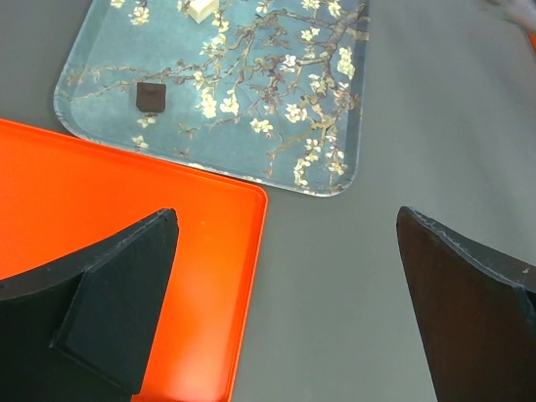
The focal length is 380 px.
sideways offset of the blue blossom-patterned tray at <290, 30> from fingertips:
0.003 m to the right
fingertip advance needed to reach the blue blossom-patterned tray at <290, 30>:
0.342 m
